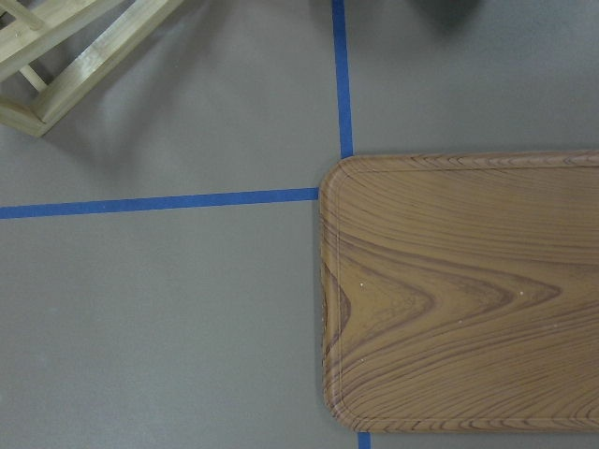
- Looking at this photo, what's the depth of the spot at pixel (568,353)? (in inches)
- 13 in
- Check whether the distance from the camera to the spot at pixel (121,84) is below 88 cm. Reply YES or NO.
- YES
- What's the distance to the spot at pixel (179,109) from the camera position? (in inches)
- 14 in
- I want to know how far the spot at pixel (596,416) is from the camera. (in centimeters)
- 33 cm
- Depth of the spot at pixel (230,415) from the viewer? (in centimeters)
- 35 cm
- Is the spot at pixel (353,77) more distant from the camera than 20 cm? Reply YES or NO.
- YES
